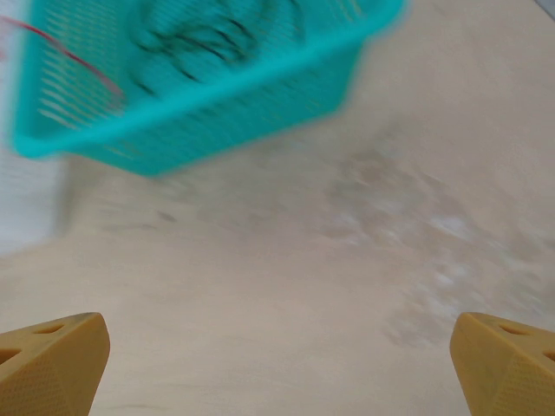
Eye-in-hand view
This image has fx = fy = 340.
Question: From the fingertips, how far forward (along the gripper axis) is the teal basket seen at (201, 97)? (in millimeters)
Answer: 130

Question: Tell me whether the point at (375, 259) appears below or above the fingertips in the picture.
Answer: above

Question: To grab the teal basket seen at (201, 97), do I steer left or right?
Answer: left

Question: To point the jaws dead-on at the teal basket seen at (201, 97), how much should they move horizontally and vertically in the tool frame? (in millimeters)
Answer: left 44, then up 41

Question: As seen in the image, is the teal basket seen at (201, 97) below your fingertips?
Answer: no

